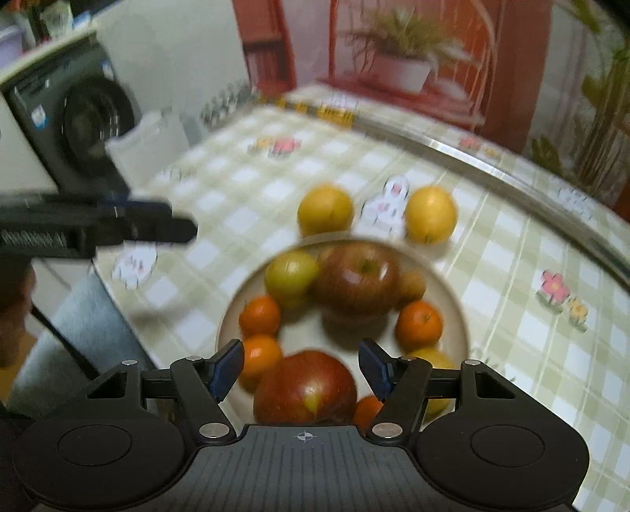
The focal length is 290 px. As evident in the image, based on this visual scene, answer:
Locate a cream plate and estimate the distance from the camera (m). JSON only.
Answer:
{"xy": [443, 297], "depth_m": 0.228}

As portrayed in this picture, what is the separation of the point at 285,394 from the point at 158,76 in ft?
5.075

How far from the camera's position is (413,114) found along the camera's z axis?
463 mm

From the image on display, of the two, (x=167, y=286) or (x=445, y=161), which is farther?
(x=445, y=161)

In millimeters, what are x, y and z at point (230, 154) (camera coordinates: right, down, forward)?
(-116, -191, 425)

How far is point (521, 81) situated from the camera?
1.282 ft

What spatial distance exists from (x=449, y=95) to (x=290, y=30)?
0.459m

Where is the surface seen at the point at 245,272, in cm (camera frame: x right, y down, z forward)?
(-5.9, -0.3, 29.0)

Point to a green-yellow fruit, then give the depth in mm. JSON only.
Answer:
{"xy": [290, 273], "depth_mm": 224}

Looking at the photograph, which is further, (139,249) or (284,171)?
(284,171)

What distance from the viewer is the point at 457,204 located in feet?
1.035

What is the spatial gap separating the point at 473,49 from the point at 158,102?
1382 mm

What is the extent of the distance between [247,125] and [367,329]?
429mm

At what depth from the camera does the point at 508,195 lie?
308 mm

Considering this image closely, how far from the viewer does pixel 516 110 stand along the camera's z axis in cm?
45.0

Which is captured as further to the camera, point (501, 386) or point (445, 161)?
point (445, 161)

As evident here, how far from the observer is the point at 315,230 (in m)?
0.270

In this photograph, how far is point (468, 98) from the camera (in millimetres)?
509

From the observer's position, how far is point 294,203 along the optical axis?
13.34 inches

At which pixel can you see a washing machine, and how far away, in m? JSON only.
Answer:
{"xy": [78, 115], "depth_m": 0.855}
